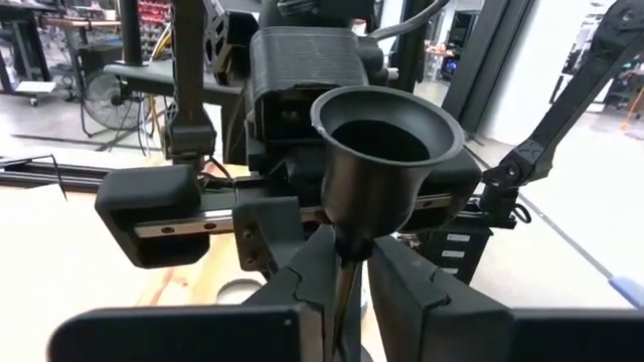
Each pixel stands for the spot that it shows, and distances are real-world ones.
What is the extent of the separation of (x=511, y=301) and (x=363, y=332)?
160.1 cm

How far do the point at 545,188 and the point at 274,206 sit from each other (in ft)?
11.609

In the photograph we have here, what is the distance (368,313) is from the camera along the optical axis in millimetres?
412

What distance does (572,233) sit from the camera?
2306 millimetres

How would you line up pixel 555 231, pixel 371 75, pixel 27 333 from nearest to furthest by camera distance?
pixel 371 75, pixel 27 333, pixel 555 231

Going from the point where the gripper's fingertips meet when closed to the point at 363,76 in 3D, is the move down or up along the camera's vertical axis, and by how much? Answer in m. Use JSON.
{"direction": "up", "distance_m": 0.064}

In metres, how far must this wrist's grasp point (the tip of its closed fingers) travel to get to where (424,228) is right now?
0.116

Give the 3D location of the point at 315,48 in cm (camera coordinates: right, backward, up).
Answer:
(-0.4, -14.0, 5.8)

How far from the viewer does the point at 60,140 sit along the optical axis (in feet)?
8.272

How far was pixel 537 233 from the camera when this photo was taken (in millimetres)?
2271

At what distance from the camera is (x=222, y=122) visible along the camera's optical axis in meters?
0.900

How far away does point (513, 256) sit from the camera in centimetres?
199.1

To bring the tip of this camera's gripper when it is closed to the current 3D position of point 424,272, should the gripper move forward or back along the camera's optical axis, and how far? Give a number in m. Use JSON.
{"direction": "back", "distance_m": 0.036}

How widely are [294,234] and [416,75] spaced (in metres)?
0.417

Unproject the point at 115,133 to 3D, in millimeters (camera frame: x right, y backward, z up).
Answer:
(-1845, -2842, 448)

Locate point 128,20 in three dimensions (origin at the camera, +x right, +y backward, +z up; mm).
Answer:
(-494, -810, 411)

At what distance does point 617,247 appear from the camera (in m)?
2.205

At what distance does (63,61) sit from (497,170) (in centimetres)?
432.2

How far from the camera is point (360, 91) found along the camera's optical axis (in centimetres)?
8.7

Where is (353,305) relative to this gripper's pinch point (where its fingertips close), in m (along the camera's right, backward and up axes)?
(0.002, -0.022, -0.030)

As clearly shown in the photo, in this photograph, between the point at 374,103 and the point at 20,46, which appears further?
the point at 20,46

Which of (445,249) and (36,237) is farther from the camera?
(445,249)

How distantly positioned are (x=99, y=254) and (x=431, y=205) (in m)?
0.464

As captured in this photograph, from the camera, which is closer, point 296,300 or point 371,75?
point 296,300

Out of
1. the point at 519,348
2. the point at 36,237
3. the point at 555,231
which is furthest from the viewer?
the point at 555,231

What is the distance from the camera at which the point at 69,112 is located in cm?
310.4

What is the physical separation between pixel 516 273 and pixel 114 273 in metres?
2.022
